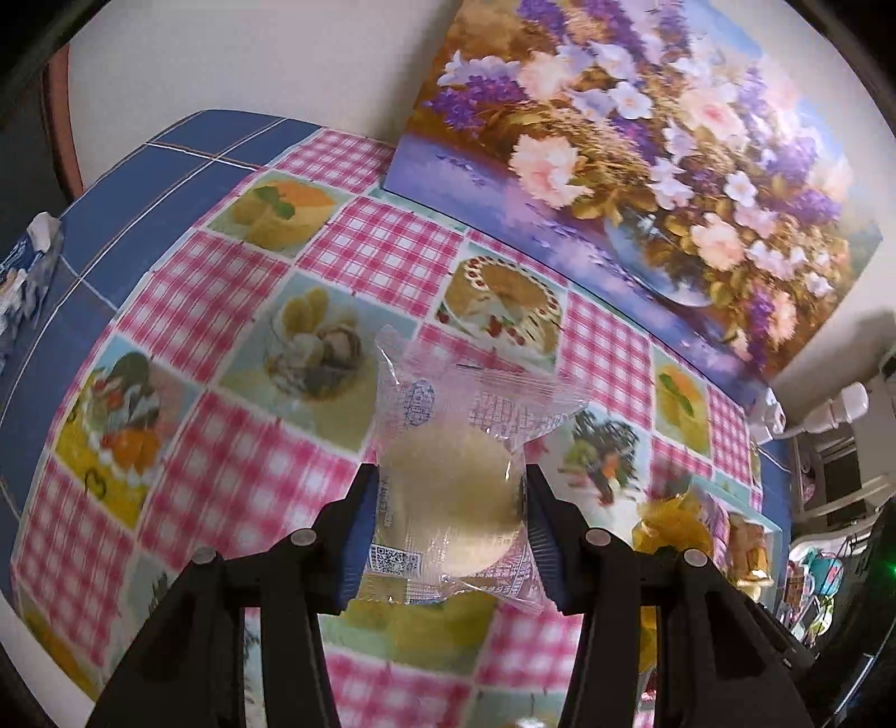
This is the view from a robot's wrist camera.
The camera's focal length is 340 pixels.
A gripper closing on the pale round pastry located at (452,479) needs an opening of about 4.2 centimeters.
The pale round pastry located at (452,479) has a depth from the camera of 10.1 centimeters.
